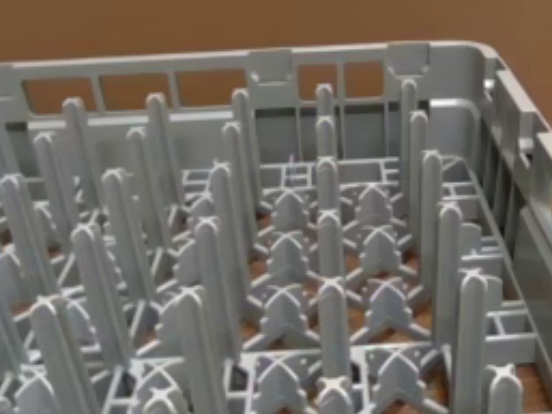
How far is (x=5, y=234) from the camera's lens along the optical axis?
1.558 ft

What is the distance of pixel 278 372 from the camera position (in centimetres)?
30.9

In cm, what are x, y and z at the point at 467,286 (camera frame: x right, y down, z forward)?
(6.9, 2.9, 24.6)

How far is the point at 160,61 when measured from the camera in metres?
0.488

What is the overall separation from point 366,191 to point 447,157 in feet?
0.285

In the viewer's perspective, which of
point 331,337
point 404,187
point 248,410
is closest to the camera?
point 331,337

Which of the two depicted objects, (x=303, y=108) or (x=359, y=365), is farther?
(x=303, y=108)

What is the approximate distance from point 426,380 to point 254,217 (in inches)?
6.32

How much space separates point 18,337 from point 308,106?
0.244m

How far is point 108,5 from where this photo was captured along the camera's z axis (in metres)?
0.594

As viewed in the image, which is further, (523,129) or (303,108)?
(303,108)

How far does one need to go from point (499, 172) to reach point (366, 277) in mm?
104

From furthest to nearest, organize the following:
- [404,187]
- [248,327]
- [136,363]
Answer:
[404,187] → [248,327] → [136,363]

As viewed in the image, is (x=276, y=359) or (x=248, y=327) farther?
(x=248, y=327)

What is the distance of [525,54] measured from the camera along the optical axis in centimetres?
56.4

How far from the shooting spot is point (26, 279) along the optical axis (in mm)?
396

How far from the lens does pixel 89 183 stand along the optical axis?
1.581 ft

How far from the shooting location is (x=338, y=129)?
49.8 cm

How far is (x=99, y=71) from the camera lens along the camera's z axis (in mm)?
494

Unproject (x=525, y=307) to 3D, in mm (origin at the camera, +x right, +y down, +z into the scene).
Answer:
(127, 51, 341)

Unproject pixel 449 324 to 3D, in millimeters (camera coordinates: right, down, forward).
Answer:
(81, 55, 317)

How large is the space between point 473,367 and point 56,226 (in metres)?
0.278

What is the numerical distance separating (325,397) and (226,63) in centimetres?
32.6
